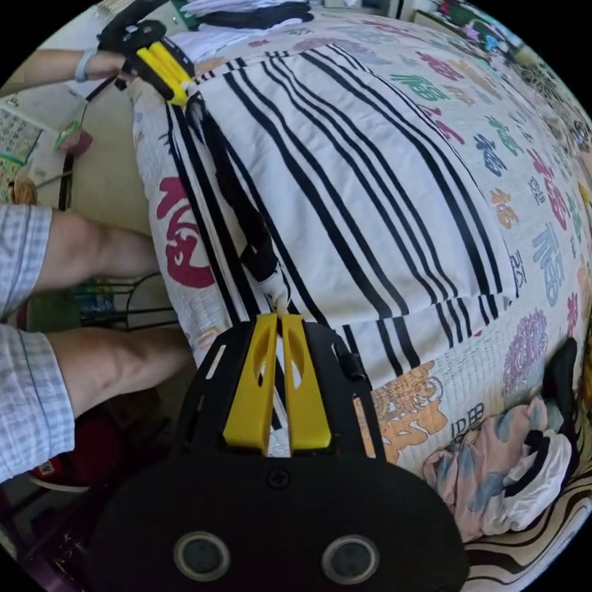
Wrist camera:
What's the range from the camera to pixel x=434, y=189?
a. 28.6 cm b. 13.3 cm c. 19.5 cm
c
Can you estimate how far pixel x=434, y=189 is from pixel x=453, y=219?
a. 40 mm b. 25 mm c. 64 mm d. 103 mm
a
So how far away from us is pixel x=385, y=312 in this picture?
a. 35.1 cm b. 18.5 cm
b
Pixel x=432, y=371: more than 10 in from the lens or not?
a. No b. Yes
a
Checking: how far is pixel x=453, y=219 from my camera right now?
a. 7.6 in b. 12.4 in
a
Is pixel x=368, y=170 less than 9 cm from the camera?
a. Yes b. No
b
